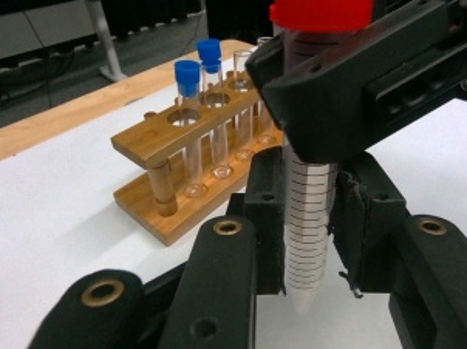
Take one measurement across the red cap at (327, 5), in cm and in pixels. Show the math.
Actual span ≈ 2.2 cm
Endpoints: (272, 5), (371, 5)
Span in pixels = 371 - 272 = 99 px
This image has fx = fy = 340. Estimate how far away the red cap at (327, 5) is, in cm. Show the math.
Depth = focal length × actual span / span in pixels = 340 × 2.2 / 99 = 7.6 cm
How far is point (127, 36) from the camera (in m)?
2.130
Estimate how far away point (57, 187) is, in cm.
29.3
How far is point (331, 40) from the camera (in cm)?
7.7
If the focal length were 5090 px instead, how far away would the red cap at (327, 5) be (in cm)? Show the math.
Depth = focal length × actual span / span in pixels = 5090 × 2.2 / 99 = 113.1 cm
